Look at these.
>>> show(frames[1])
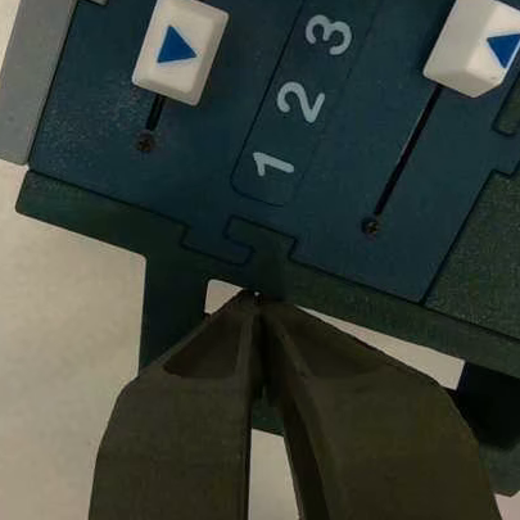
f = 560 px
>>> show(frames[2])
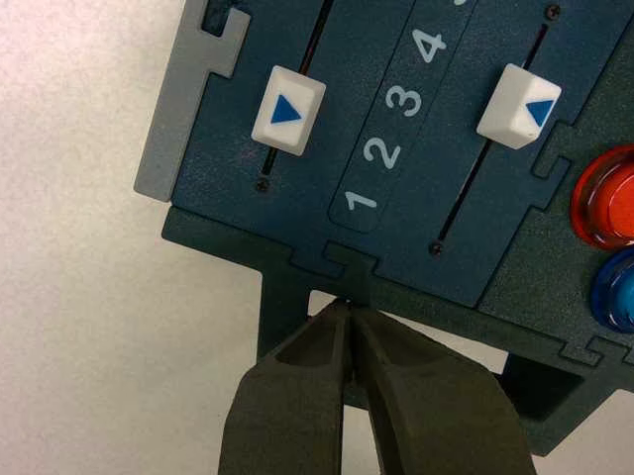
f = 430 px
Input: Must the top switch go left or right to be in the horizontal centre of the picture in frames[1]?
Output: Left
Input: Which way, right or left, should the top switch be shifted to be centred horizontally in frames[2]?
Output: Left
